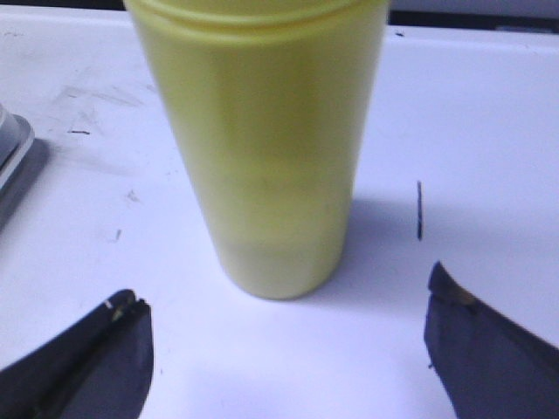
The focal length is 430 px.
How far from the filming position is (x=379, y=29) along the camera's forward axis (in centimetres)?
11.0

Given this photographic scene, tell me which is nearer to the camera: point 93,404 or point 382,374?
point 93,404

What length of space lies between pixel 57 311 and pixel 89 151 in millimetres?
100

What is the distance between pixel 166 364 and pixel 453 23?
299 mm

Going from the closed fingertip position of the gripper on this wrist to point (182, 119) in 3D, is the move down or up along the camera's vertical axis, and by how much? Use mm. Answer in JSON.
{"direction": "up", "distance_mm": 52}

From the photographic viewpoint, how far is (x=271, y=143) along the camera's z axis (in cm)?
10.9

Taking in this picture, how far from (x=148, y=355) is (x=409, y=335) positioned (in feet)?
0.39

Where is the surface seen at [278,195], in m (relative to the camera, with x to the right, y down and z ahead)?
(0.000, -0.001, 0.130)

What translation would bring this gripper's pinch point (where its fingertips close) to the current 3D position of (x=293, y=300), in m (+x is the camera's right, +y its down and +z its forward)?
(0.005, 0.015, 0.084)

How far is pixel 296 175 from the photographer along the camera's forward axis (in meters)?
0.12

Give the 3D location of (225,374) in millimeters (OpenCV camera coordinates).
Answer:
(-22, 74, 183)

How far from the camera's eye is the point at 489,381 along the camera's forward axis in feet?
0.28

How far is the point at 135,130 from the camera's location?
270 mm

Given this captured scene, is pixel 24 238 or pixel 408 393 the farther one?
pixel 24 238

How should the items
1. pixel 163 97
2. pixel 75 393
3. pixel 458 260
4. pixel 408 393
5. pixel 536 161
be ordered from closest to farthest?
pixel 75 393, pixel 163 97, pixel 408 393, pixel 458 260, pixel 536 161

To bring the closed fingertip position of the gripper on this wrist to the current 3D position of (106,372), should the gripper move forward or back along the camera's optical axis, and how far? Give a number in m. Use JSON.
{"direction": "back", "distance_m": 0.025}

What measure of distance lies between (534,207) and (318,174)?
0.15 metres

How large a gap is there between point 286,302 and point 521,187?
141 mm

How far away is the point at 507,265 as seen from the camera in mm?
205

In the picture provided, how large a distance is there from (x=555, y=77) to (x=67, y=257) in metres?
0.31

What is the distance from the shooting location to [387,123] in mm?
264

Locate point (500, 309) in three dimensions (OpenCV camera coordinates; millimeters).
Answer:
(100, 49, 193)

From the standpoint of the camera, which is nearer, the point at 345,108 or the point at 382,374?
the point at 345,108

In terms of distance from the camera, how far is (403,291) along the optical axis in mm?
200

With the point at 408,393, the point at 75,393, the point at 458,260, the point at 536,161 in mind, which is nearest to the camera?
the point at 75,393

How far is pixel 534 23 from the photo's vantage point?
0.31 m

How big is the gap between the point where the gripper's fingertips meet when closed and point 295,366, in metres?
0.08
